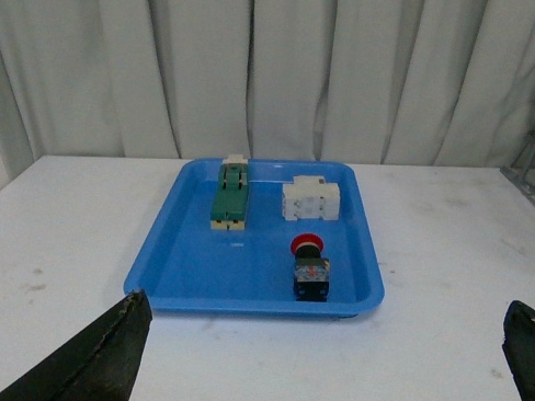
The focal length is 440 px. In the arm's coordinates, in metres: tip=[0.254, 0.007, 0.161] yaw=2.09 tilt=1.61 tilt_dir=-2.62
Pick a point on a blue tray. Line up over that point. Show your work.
Blue tray: at (191, 266)
Where the gripper would land: below the image
Error right in the image ≈ -0.107 m
Error up in the image ≈ 0.342 m
Image right, in the arm's axes = (cos(yaw), sin(yaw)) = (cos(2.09), sin(2.09)) = (-0.496, 0.868)
Image up, in the arm's axes = (-sin(yaw), cos(yaw)) = (-0.868, -0.496)
Move = error right × image right + error up × image up = -0.107 × (-0.496, 0.868) + 0.342 × (-0.868, -0.496) = (-0.244, -0.263) m
Target = tip + move = (0.254, 0.007) + (-0.244, -0.263) = (0.010, -0.256) m
Length of the move = √((-0.244)² + (-0.263)²) = 0.359 m
Already lined up (within 0.02 m)? 0.359 ≥ 0.02, so no
